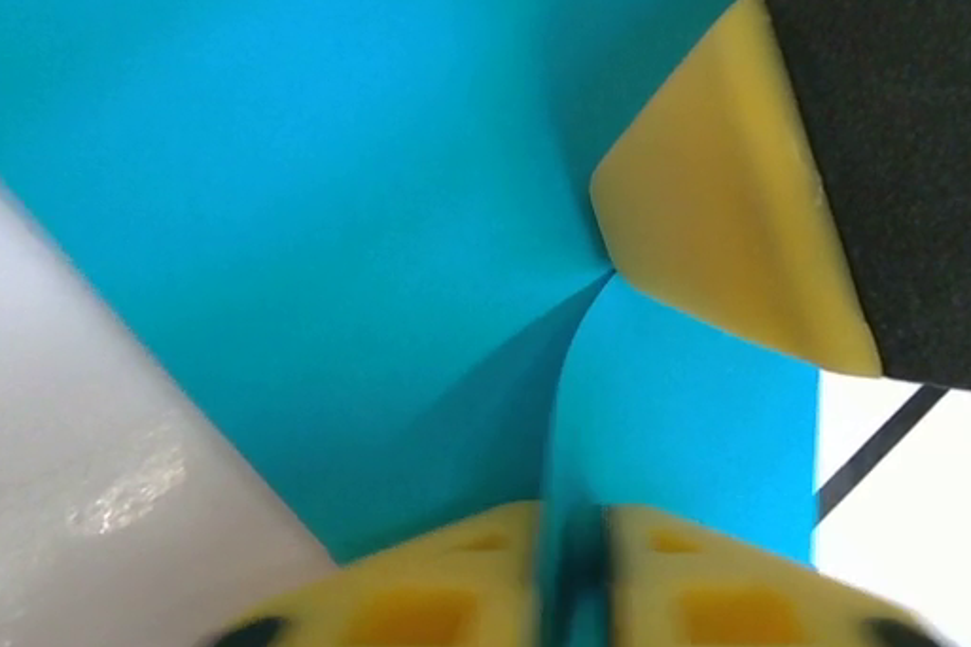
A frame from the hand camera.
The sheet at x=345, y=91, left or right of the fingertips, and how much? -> Left: 28 mm
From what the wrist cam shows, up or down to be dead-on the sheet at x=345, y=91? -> Up
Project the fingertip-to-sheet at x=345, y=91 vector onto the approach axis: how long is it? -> 22 mm
